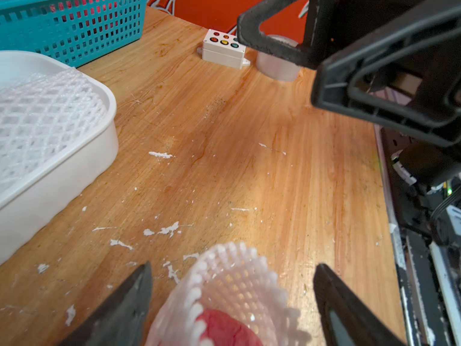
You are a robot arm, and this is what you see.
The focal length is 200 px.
Gripper frame: the teal basket at pixel column 73, row 23's up/down offset from the tool axis in centimeters? Answer: 11.9 cm up
How far is it, along the gripper's heading, from the fingertips to the teal basket at pixel column 73, row 23 in centimeters? Answer: Approx. 25.7 cm
Fingertips to the white tray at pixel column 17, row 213, what's the distance in centimeters? Answer: Approx. 16.3 cm
is the gripper right of the teal basket at pixel column 73, row 23 Answer: Yes
